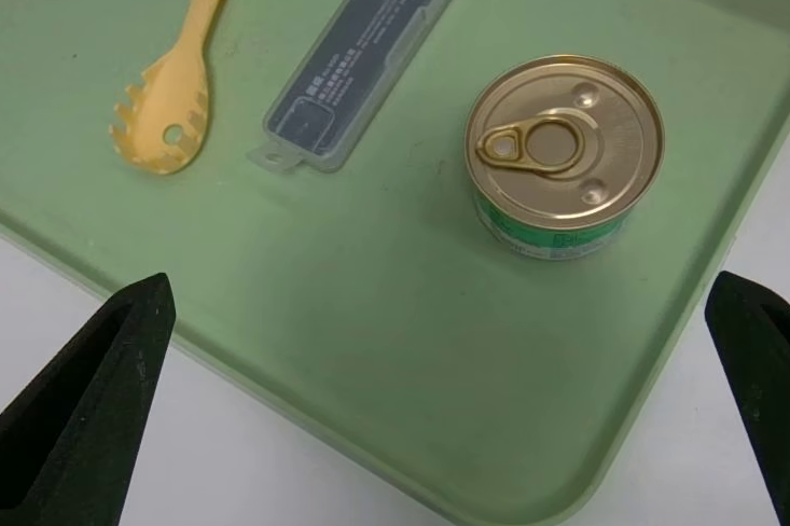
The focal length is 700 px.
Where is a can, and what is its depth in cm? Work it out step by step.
Position in the image: (566, 128)
Endpoints: (564, 55), (564, 259)
Span in pixels = 259 - 55 = 204 px
Actual span ≈ 7.1 cm
Distance = focal length * actual span / span in pixels = 700 * 7.1 / 204 = 24.4 cm
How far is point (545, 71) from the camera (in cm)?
24.4
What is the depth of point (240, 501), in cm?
26.1
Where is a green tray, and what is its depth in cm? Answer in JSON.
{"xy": [460, 357], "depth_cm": 26.0}
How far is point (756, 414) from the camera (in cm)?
9.8
